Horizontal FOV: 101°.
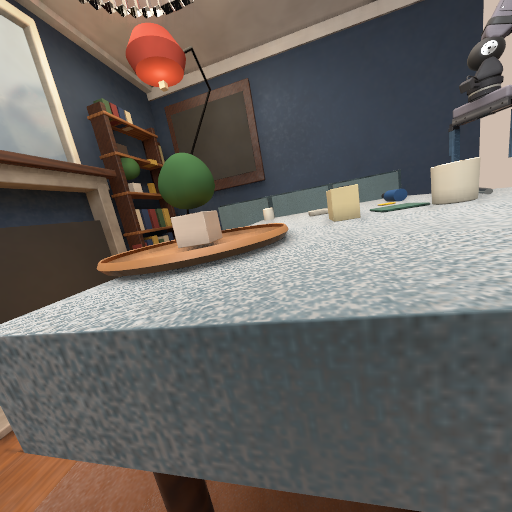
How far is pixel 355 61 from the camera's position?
8.768 feet

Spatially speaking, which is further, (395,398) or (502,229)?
(502,229)

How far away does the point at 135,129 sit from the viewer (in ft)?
8.62

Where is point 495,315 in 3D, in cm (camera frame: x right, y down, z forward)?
(11.3, 2.8, 9.9)

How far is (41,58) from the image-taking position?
1762mm

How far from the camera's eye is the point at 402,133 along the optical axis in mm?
2744

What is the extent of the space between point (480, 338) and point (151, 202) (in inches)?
137.70

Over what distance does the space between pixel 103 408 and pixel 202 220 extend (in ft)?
1.12

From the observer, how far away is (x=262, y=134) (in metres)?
3.10

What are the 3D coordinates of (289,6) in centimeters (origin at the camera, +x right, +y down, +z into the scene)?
(37.8, -281.3, 236.8)

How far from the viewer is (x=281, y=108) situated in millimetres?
2970

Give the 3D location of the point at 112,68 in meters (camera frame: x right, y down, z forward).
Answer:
(-1.832, -2.394, 2.682)

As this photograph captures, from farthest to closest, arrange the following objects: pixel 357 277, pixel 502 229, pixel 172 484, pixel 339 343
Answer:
pixel 172 484 → pixel 502 229 → pixel 357 277 → pixel 339 343

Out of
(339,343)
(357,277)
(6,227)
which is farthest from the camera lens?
(6,227)

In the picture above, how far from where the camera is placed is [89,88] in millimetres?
2351

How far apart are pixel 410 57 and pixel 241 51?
2141mm

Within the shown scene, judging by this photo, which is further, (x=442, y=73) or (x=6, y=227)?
(x=442, y=73)

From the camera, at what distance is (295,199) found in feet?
8.79

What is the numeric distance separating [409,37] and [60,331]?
4.08 meters

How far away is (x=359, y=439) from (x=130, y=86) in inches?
165.87

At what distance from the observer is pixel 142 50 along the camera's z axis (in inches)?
71.18

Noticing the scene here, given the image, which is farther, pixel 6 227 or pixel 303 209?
pixel 303 209

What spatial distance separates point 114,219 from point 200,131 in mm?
1865
